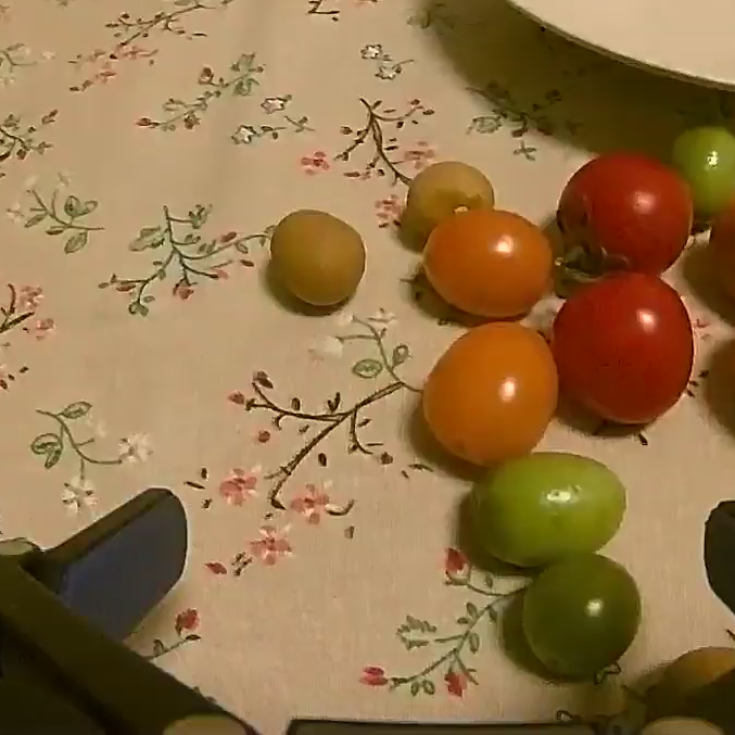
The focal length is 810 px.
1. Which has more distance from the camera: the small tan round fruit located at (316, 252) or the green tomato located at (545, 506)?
small tan round fruit
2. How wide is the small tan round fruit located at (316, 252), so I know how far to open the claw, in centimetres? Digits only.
2.9
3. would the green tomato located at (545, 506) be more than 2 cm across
Yes.
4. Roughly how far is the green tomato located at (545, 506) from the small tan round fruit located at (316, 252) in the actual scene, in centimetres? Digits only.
9.6
